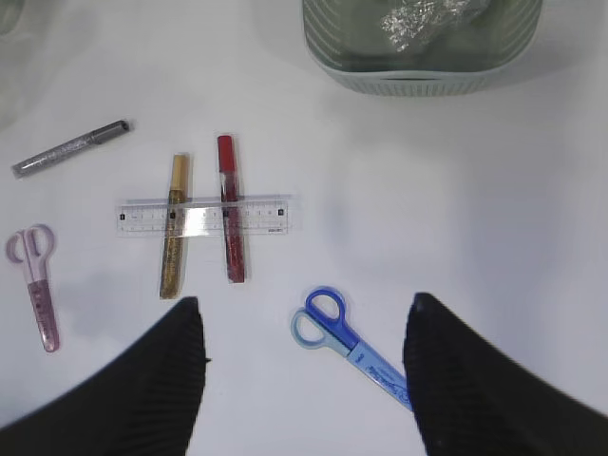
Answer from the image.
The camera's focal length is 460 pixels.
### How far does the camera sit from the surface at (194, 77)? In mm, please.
about 436 millimeters

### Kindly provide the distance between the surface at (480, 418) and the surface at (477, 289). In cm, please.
about 31.2 centimeters

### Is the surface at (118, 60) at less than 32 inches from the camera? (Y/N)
Y

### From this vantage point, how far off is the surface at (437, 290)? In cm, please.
about 37.3 centimeters

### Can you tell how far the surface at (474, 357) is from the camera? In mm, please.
about 86 millimeters

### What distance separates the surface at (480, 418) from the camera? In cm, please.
about 7.5 centimeters

